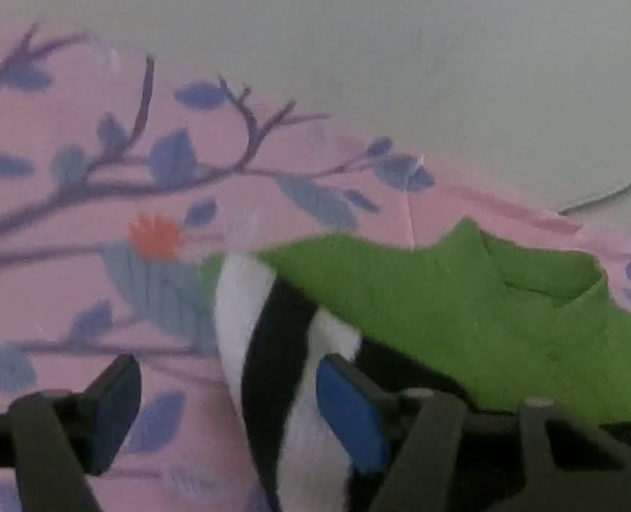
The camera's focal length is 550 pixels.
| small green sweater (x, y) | (502,315) |
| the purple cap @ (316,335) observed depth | No purple cap visible. |
